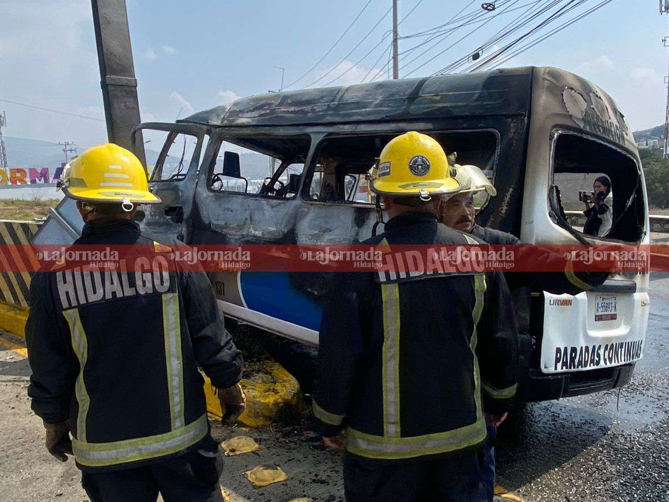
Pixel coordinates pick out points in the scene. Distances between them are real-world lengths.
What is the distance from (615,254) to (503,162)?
0.75 metres

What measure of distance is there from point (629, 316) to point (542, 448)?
95cm

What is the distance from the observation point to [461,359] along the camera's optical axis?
1.63 meters

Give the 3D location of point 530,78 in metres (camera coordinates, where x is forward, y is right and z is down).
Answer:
(3.01, 1.11, -0.98)

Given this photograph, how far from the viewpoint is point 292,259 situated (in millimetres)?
3710

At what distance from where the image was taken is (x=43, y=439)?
127 inches

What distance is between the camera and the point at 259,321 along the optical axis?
394cm

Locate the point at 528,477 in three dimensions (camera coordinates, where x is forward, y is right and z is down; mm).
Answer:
(2878, 1051, 1231)

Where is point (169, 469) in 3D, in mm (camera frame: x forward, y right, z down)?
(1686, -529, 702)

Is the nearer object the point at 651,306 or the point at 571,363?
the point at 571,363

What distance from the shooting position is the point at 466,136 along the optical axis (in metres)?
3.25

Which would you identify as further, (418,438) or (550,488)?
(550,488)

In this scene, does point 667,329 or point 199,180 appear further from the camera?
point 667,329

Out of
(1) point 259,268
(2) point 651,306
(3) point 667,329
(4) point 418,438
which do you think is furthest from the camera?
(2) point 651,306

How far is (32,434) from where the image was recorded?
3294mm

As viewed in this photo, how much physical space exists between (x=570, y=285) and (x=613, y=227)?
92.1 inches

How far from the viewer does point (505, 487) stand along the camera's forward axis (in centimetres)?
277

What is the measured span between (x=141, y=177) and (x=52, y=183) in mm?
55585

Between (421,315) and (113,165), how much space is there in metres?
1.10

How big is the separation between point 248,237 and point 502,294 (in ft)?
8.23

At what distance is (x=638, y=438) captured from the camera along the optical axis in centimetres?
333

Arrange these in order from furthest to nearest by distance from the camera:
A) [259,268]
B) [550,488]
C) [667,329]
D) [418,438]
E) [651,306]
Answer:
[651,306] > [667,329] > [259,268] > [550,488] > [418,438]

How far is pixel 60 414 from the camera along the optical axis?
1.69 m
